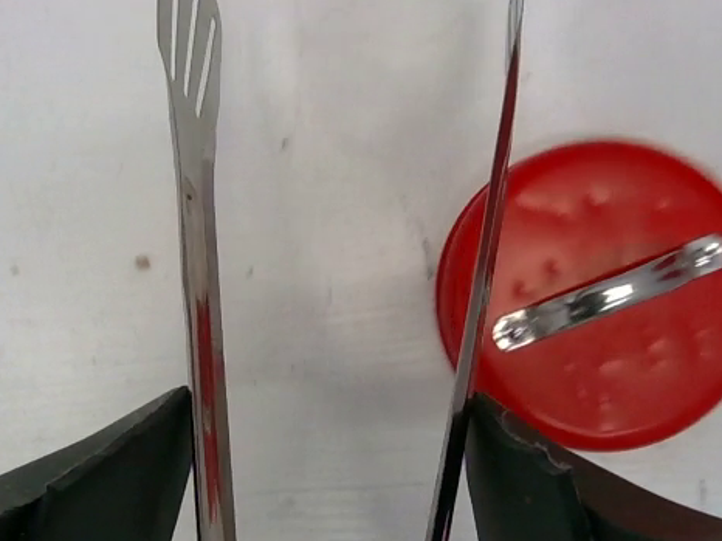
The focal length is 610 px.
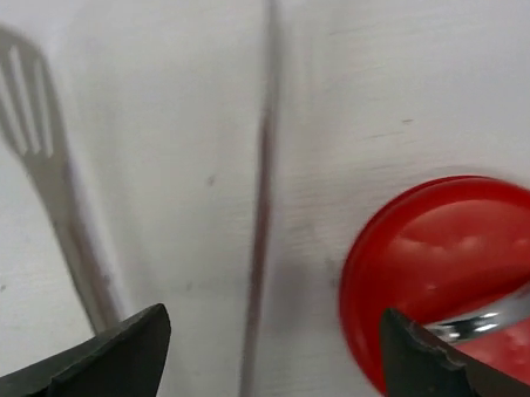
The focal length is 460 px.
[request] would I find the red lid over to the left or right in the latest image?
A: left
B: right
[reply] B
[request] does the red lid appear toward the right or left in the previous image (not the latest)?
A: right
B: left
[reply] A
